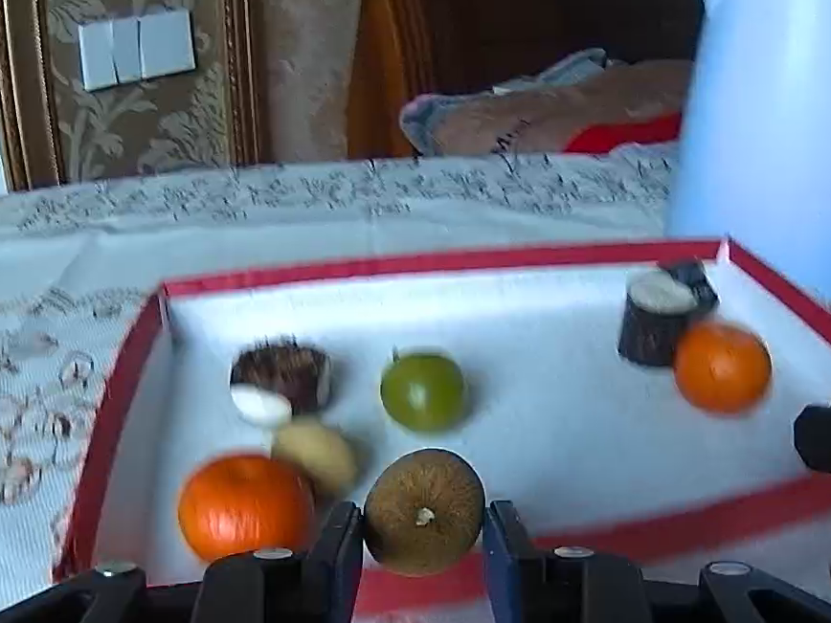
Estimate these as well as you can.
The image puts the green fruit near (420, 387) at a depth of 10.8 inches.
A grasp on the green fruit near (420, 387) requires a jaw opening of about 1.3 inches.
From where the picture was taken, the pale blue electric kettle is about 14.9 inches away.
